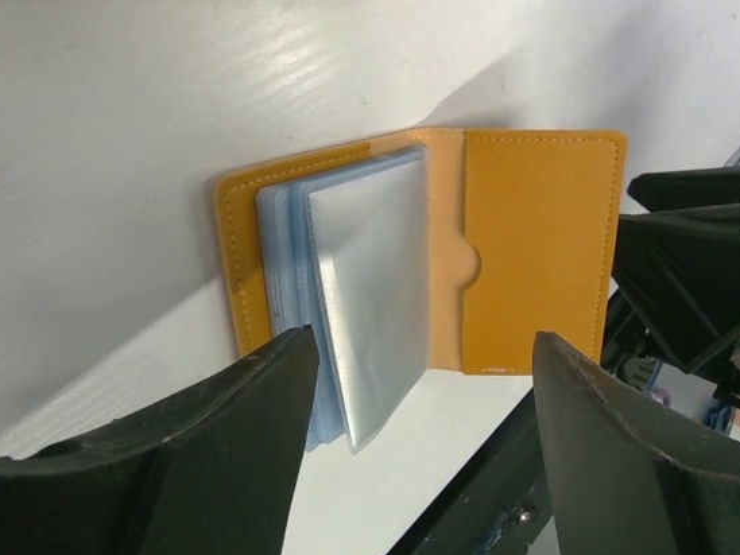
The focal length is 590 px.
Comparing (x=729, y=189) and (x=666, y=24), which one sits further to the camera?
(x=666, y=24)

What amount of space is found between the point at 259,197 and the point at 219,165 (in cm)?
1.4

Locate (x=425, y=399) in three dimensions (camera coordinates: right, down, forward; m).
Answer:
(0.026, 0.056, 0.270)

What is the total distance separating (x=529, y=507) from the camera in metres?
0.38

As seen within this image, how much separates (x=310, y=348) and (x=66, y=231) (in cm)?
6.4

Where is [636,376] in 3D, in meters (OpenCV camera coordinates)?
(0.215, 0.080, 0.448)

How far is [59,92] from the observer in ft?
0.45

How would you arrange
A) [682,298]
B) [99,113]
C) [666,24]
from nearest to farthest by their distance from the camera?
[99,113] < [682,298] < [666,24]

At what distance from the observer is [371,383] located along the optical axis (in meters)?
0.21

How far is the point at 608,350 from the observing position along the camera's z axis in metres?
0.40

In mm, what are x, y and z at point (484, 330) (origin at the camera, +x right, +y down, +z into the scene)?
(47, 22, 236)

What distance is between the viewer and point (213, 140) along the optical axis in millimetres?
164

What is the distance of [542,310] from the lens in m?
0.23

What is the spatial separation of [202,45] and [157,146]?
0.093 feet

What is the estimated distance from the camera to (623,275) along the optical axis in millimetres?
244

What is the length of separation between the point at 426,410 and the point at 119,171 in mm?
174

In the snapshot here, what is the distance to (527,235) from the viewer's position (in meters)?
0.22

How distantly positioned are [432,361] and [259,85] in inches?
5.23

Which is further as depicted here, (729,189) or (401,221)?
(729,189)

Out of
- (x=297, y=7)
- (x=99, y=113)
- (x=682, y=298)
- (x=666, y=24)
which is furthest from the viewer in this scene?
(x=666, y=24)

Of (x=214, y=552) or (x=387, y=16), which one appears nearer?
(x=214, y=552)

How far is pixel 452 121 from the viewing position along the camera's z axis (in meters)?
0.23
